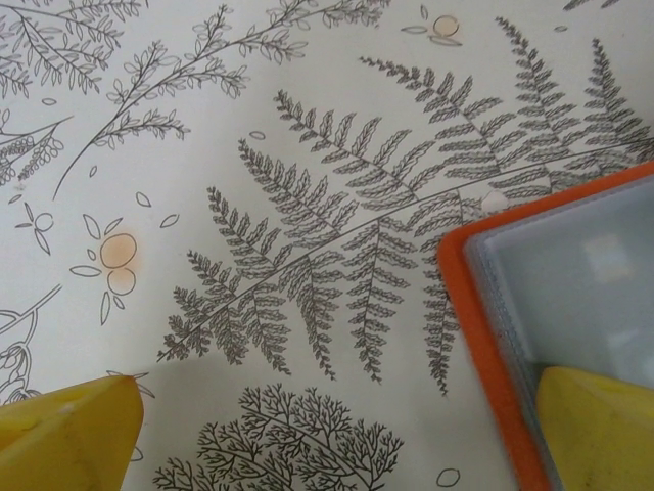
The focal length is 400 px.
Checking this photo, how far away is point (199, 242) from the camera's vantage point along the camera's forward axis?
0.407 ft

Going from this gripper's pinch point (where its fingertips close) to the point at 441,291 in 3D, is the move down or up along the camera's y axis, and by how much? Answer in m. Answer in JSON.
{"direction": "up", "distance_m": 0.022}

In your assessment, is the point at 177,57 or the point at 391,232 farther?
the point at 177,57

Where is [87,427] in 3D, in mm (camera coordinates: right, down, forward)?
(-47, 35, 76)

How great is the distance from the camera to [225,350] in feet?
0.39

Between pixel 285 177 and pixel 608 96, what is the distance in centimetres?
9.7

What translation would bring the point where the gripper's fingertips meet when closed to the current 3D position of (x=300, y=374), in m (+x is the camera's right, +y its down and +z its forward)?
(-0.010, 0.002, 0.019)

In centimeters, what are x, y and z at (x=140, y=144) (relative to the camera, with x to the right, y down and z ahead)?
(-6.4, -3.4, 13.3)

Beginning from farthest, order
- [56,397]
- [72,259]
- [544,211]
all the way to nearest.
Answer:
1. [72,259]
2. [544,211]
3. [56,397]

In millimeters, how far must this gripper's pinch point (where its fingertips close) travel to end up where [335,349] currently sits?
20

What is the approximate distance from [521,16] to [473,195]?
59mm

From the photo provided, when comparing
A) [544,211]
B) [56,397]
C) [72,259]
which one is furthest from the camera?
[72,259]

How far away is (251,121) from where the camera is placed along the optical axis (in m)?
0.13

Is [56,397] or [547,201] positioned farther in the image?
[547,201]

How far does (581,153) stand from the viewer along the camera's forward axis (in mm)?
112

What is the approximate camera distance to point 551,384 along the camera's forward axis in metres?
0.09

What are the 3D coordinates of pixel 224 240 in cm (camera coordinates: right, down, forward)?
(-3.3, -0.2, 12.3)

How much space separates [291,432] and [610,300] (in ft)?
0.30

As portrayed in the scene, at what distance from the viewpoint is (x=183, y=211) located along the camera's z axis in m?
0.13

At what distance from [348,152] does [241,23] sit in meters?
0.06

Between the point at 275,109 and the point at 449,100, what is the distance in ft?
0.18

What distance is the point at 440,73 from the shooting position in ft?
0.40

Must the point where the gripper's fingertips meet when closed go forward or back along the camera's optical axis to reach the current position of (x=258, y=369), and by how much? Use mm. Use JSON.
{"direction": "forward", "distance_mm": 21}

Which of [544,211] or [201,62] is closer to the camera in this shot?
[544,211]

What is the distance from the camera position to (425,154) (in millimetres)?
118

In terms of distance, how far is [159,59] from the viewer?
0.14m

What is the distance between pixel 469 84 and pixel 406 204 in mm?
42
